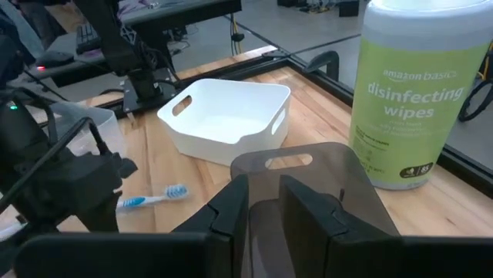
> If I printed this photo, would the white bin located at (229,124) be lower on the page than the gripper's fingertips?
no
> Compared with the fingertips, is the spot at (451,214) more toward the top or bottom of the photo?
bottom
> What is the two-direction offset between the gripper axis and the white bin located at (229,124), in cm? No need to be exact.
left: 4, then down: 9
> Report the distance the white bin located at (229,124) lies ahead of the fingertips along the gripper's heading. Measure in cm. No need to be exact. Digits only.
37
